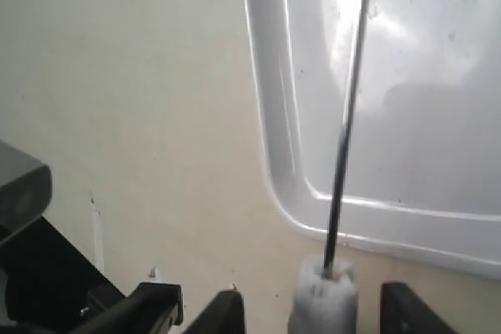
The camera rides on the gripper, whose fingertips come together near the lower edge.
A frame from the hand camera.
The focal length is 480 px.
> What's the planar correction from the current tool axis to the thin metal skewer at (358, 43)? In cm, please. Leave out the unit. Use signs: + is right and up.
+2.0, +6.2
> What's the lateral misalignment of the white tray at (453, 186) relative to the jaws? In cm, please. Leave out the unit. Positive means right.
+5.1
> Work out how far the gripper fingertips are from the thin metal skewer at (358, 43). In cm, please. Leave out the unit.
11.9
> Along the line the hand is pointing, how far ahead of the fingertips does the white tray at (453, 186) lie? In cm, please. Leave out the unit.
6.2
